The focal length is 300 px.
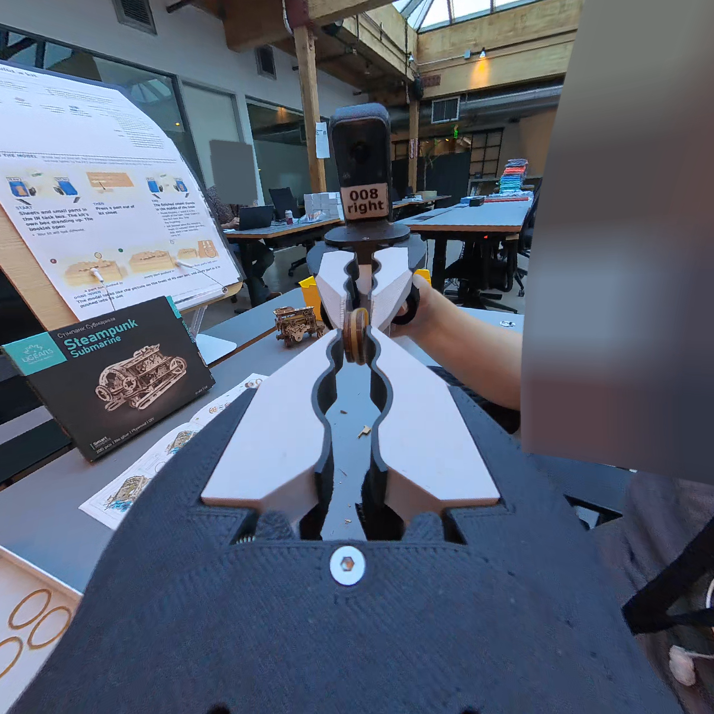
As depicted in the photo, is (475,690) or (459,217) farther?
(459,217)

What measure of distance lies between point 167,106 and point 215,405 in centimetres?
519.7

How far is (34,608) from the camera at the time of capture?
264 mm

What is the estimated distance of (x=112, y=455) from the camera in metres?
0.417

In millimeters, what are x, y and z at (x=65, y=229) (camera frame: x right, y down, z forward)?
(-420, -183, 431)

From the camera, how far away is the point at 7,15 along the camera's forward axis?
2.563 meters

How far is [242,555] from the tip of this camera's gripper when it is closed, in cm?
11.4

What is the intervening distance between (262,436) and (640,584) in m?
0.356

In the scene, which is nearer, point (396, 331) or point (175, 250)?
point (396, 331)

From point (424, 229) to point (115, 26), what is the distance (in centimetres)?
429.2

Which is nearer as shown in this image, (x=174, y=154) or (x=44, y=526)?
(x=44, y=526)

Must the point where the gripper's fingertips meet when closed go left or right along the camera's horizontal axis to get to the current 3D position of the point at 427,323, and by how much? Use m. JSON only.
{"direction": "right", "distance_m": 0.085}

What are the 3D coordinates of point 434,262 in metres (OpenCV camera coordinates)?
(0.513, -0.624, 1.983)

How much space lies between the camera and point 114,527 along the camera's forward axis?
1.072 feet

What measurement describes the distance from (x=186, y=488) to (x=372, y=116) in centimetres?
24.6

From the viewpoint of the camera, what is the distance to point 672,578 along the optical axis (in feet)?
0.706

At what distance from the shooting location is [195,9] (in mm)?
3839

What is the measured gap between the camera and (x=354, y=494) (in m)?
0.349

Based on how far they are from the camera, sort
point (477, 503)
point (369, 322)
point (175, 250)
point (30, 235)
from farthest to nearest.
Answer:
point (175, 250) → point (30, 235) → point (369, 322) → point (477, 503)

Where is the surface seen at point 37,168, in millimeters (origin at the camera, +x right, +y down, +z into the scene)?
(-441, -260, 413)

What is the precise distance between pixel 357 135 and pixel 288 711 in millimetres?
271

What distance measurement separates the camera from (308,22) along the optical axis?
3722mm

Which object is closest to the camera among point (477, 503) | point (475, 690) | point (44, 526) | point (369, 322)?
point (475, 690)

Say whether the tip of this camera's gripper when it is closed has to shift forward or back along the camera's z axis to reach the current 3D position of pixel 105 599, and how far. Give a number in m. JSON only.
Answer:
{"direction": "back", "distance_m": 0.103}

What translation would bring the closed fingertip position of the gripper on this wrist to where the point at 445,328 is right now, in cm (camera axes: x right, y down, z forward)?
(10.9, -2.0, 21.7)

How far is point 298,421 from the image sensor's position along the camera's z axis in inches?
3.28

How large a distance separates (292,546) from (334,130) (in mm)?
253
